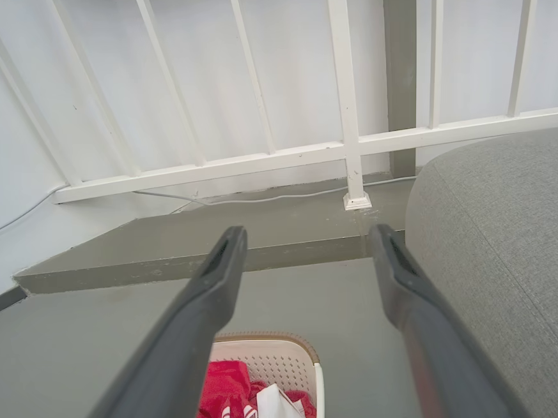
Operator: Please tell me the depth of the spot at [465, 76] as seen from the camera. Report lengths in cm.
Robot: approx. 82.1 cm
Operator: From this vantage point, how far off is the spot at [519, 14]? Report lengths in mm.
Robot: approx. 724 mm
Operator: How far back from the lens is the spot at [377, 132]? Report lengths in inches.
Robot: approx. 39.8 in
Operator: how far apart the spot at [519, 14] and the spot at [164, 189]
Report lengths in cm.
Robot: approx. 113.7 cm
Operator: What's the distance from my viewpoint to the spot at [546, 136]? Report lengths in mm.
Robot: approx. 407 mm
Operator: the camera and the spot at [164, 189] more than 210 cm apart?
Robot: no
